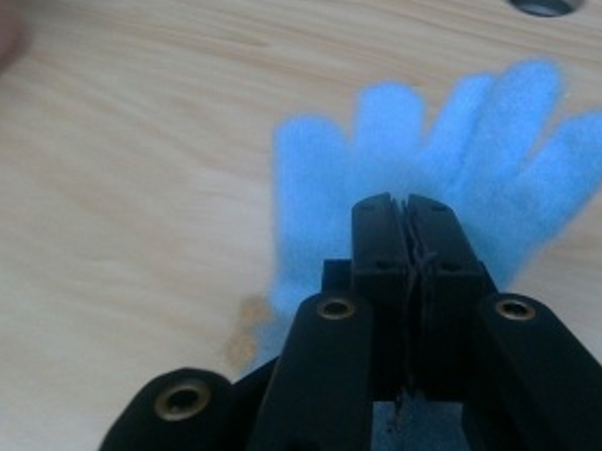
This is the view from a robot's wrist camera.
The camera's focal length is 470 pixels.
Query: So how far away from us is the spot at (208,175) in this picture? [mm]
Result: 238 millimetres
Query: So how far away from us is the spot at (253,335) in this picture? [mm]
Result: 193 millimetres
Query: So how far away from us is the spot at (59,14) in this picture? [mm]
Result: 331 millimetres
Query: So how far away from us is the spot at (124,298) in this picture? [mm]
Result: 211 millimetres
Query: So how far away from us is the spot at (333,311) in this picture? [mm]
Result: 75 millimetres
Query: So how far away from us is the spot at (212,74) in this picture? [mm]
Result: 276 millimetres
